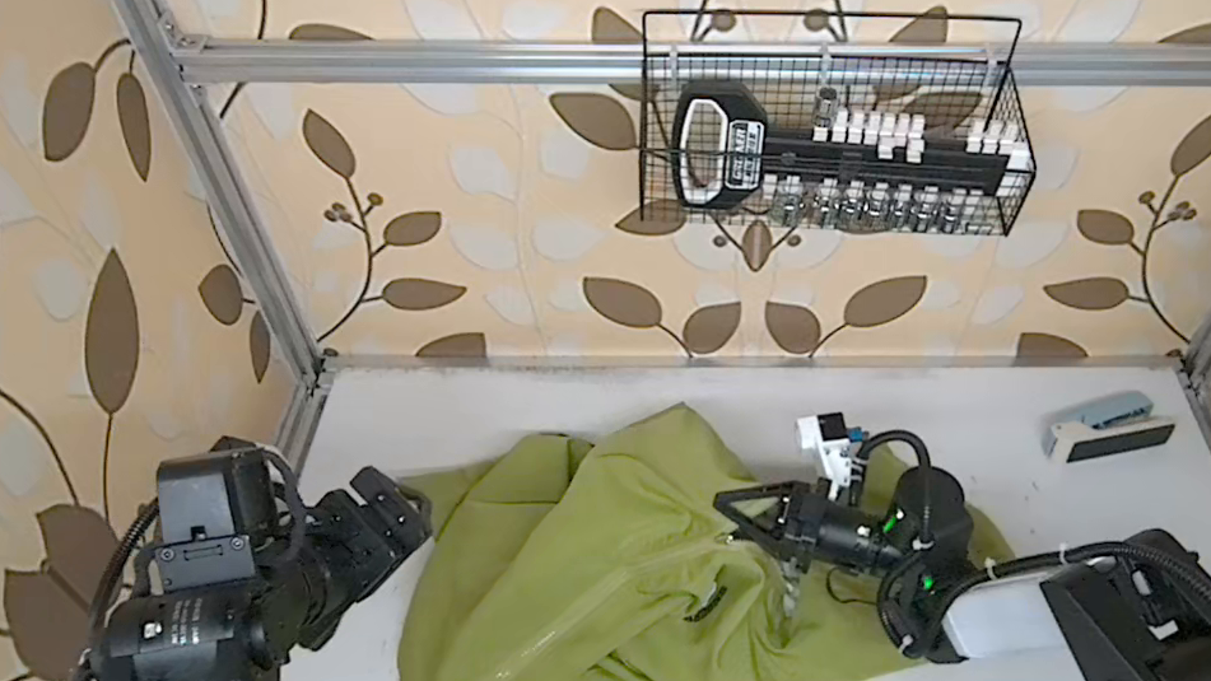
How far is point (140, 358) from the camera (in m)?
0.919
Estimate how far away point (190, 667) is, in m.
0.463
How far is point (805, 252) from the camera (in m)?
1.135
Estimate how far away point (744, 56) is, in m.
0.916
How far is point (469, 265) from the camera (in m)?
1.150
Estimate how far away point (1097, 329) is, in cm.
123.0
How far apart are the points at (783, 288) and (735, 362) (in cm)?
13.7
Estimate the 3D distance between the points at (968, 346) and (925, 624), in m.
0.572
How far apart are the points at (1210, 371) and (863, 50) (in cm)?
67.2
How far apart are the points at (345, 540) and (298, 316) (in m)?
0.673
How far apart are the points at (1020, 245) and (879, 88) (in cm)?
30.0
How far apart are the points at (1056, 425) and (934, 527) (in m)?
0.439
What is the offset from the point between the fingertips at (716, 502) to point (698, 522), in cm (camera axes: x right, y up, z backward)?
-1.7, -2.0, -1.7
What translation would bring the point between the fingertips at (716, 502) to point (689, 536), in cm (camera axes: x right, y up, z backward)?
-2.5, -3.4, -2.0
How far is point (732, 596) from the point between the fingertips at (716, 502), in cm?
9.5
